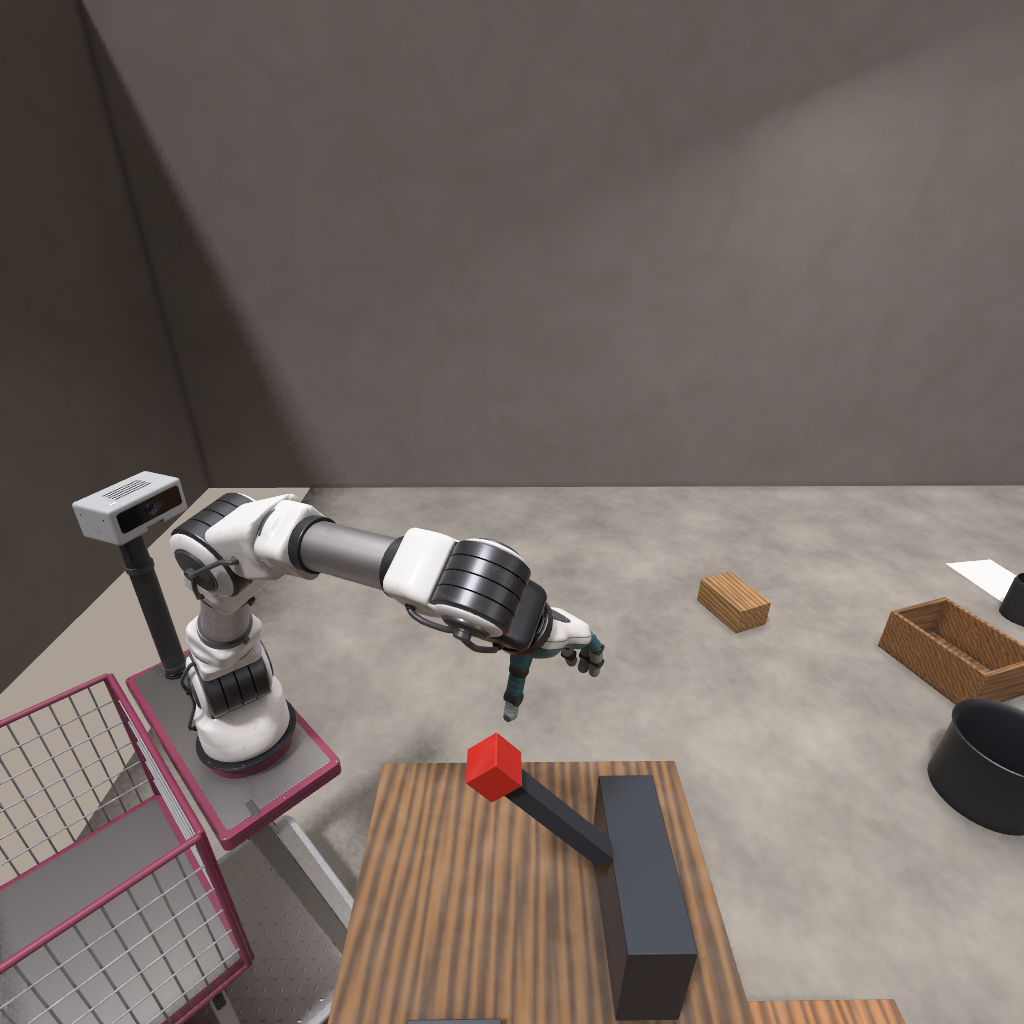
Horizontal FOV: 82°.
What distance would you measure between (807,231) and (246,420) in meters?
3.597

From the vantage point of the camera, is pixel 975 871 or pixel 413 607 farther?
pixel 975 871

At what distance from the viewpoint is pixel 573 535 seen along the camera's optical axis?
348.7 cm

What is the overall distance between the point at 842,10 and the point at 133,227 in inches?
151.04

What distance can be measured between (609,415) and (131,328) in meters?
2.829

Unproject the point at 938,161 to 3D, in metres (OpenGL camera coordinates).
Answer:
(2.315, 1.903, -3.164)

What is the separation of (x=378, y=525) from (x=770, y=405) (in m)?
2.638

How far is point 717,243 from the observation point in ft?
10.970

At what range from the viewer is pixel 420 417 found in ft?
12.523

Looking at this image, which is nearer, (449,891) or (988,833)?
(449,891)

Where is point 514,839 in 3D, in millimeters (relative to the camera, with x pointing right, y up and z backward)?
(5, -592, -1053)

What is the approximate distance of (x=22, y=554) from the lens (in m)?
2.478

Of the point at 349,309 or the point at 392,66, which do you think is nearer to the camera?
the point at 392,66

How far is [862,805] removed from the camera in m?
1.942

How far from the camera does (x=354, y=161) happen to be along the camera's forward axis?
3.130 m

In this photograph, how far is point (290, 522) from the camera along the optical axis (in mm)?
598

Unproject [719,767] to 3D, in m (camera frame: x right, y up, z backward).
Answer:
(0.737, -0.907, -2.070)

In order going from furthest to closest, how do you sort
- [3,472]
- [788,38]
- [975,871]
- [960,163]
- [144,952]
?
1. [960,163]
2. [788,38]
3. [3,472]
4. [975,871]
5. [144,952]

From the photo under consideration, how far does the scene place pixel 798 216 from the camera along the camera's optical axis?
328.3 centimetres

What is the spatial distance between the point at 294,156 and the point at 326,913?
11.228 ft

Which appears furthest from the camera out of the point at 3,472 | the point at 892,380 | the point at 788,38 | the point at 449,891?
the point at 892,380

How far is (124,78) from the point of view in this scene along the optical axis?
2947 mm

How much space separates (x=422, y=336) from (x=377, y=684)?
213.0cm
